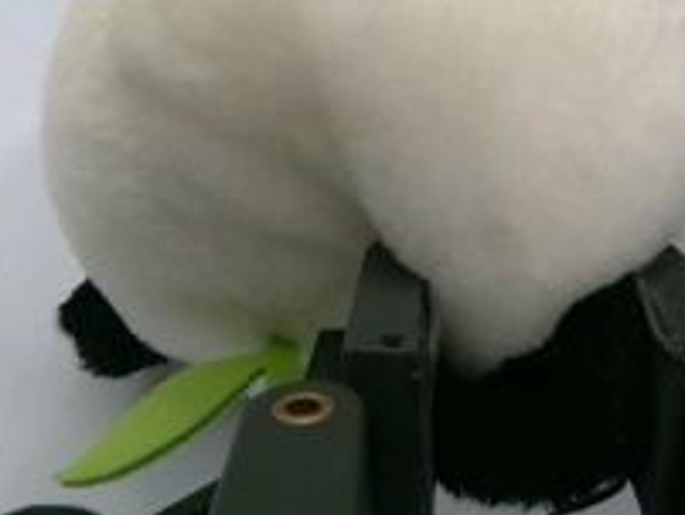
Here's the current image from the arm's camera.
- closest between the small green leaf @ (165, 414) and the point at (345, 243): the point at (345, 243)
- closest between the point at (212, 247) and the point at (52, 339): the point at (212, 247)
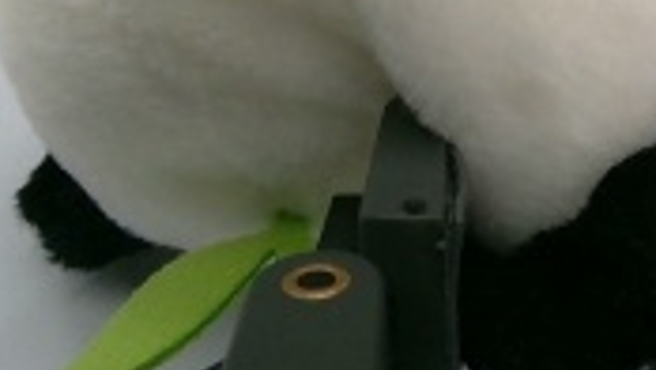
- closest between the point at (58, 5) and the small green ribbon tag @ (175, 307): the point at (58, 5)
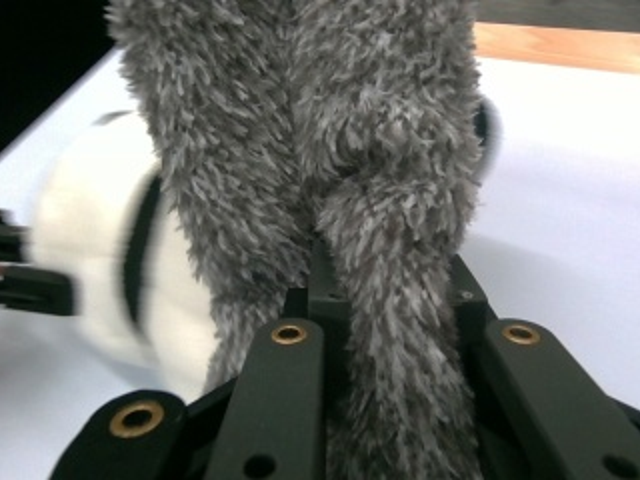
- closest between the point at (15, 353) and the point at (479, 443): the point at (479, 443)
